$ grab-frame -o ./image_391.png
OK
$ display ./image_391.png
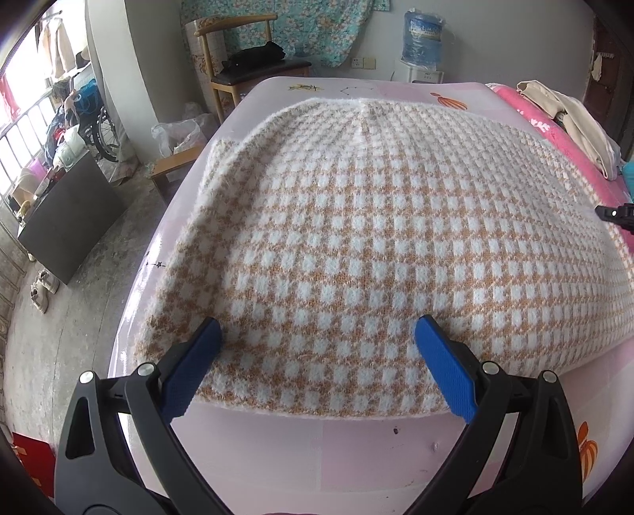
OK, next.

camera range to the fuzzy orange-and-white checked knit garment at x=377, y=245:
12.7 cm.
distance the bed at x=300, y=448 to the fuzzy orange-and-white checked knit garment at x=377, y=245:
12.1 cm.
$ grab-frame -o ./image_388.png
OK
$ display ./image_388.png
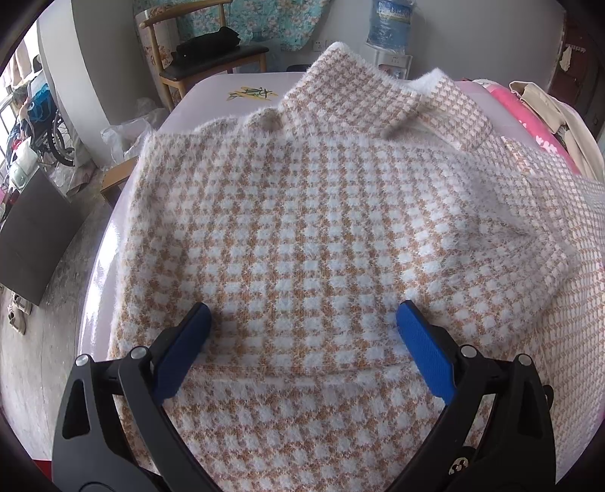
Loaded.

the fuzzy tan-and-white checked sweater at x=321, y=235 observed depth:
12.7 cm.
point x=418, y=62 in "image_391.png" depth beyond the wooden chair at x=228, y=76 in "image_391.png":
24.6 cm.
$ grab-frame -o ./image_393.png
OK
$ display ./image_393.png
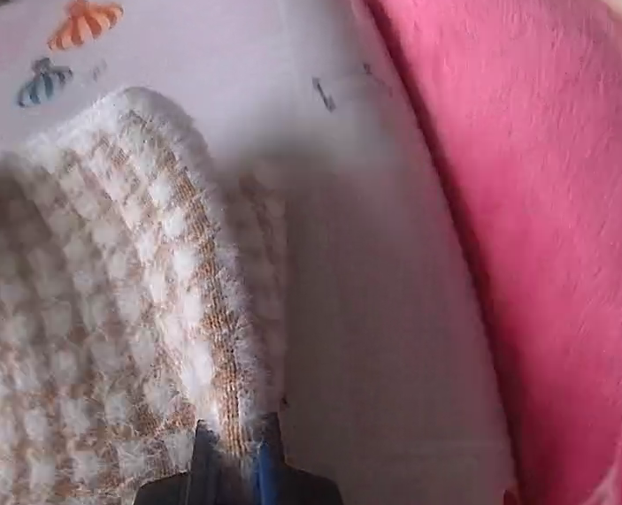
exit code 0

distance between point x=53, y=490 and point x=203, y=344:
5.0 cm.
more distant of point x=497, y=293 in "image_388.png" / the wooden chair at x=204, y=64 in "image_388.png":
The wooden chair at x=204, y=64 in "image_388.png".
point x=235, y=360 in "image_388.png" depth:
9.5 cm.
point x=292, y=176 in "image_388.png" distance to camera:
14.7 cm.
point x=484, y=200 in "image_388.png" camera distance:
13.3 cm.
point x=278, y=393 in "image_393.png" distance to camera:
12.4 cm.
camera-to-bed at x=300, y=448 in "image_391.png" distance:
10.0 cm.
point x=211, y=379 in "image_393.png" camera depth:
11.7 cm.
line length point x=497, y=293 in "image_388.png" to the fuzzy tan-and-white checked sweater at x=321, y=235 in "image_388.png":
11.2 cm.
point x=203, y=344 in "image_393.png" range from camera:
12.2 cm.
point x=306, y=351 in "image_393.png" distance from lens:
14.8 cm.
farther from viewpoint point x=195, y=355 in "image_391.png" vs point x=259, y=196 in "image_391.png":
Point x=259, y=196 in "image_391.png".
